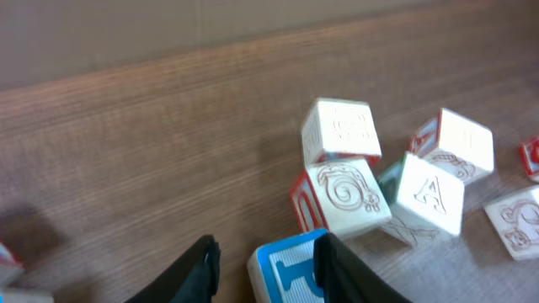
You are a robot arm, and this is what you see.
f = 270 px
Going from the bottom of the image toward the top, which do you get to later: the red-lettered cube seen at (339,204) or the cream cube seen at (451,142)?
the cream cube
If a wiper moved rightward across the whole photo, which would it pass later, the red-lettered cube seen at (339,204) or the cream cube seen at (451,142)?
the cream cube
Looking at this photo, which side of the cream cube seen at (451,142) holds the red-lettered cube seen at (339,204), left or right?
left
